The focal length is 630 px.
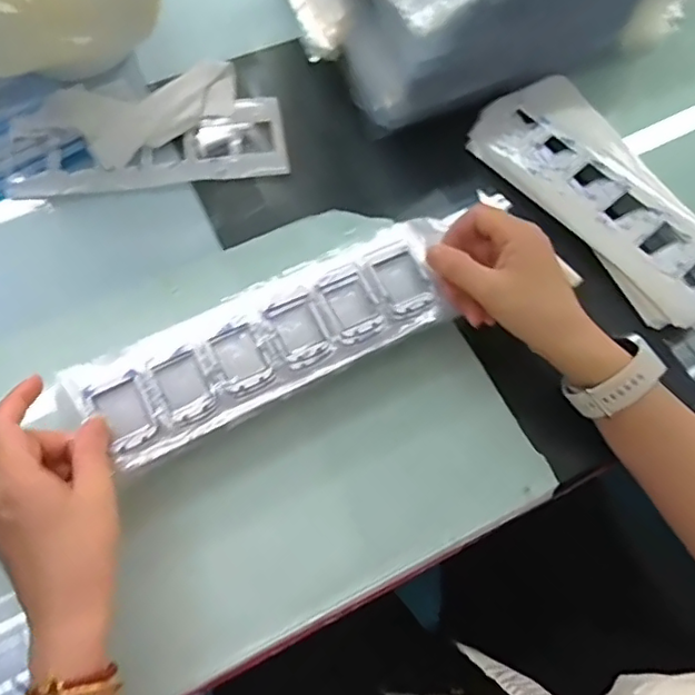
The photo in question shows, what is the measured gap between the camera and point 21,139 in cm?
51.5

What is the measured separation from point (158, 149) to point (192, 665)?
391mm

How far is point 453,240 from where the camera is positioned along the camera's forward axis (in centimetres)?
43.9

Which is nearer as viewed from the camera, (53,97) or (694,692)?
(694,692)

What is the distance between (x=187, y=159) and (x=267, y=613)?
0.36m

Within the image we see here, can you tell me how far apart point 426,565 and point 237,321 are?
20.5 cm

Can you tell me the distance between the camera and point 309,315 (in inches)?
16.89

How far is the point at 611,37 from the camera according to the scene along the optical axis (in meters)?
0.57

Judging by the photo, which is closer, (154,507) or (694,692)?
(694,692)

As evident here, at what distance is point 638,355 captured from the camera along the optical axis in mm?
414

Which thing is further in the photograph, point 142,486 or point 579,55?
point 579,55

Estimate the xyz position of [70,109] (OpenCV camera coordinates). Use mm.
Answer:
(-236, -203, 513)

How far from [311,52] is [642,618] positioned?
55.9 centimetres

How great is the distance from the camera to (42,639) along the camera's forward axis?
0.32m

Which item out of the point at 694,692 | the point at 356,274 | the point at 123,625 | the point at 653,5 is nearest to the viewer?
the point at 694,692

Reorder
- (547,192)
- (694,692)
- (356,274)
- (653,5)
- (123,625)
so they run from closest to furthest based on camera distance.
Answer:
(694,692) → (123,625) → (356,274) → (547,192) → (653,5)

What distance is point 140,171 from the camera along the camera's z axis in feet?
1.70

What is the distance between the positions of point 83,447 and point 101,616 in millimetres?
94

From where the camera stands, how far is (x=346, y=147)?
25.57 inches

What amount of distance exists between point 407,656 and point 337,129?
51.0 centimetres

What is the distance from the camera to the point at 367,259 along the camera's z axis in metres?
0.45

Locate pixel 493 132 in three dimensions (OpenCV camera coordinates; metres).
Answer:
(0.126, -0.187, 0.537)

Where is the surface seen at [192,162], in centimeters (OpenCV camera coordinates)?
(-13.2, -15.8, 52.1)
